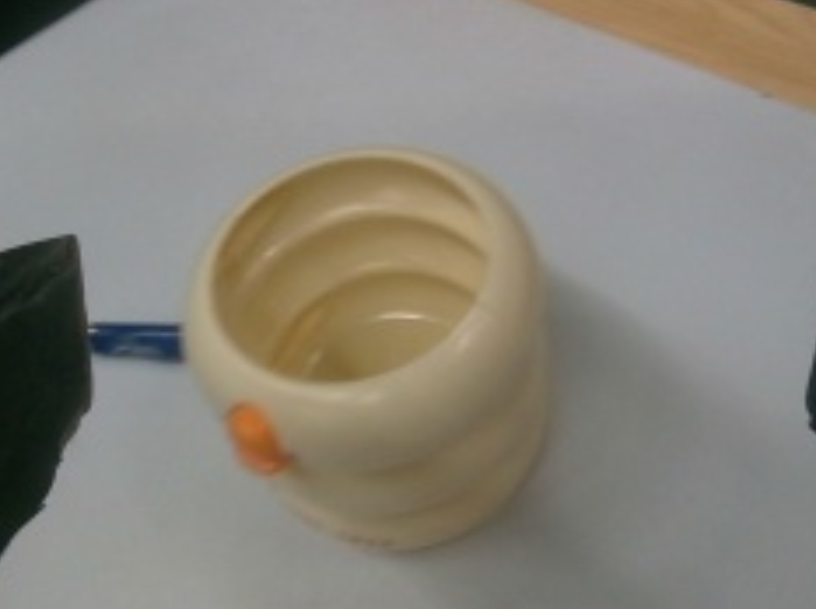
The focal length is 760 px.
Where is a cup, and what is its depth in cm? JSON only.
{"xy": [369, 330], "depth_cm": 28.7}
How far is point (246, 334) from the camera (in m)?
0.231
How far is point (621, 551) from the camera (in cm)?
23.9
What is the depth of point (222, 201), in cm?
37.4
